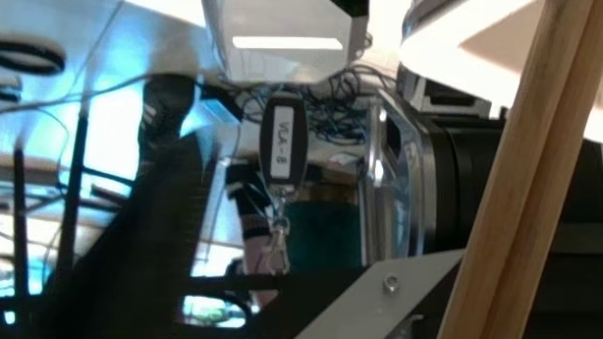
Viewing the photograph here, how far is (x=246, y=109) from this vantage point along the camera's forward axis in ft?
4.698

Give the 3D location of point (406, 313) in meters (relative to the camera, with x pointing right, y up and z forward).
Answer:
(0.059, -0.081, 0.351)

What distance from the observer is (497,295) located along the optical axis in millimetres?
90

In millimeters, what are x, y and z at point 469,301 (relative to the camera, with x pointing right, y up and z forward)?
(24, -19, 89)

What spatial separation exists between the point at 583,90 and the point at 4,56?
131.5 centimetres

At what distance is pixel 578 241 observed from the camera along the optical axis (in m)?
0.374

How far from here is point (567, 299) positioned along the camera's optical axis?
0.351 m

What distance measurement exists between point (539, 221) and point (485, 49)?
4.7cm

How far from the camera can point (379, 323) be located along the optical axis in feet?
1.151

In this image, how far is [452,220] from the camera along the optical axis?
41.1 centimetres

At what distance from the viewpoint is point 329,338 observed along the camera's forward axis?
35.0 cm

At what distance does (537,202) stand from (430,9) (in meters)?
0.045

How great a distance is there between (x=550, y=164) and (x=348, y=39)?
636mm

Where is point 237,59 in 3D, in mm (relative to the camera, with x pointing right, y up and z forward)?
(-73, 127, 757)

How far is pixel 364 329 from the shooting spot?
13.79 inches

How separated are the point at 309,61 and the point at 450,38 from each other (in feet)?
2.117

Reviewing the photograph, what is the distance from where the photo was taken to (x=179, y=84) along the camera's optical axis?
1.352 metres
